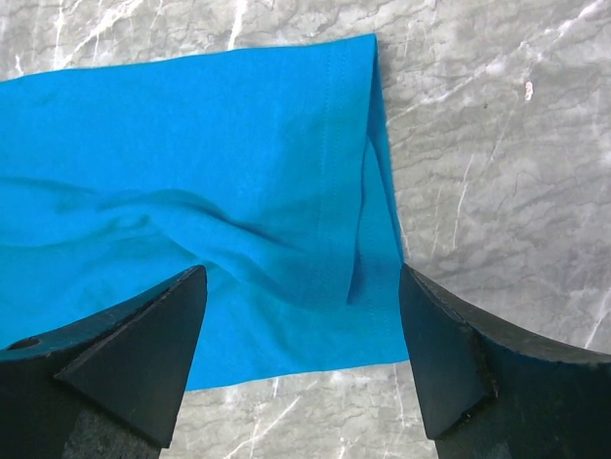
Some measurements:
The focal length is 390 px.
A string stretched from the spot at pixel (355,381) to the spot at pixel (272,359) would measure 0.05 m.
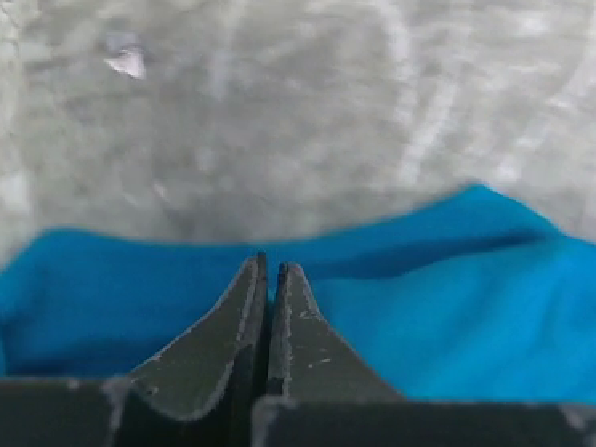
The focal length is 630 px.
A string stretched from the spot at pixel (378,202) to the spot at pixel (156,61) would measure 0.09 m.
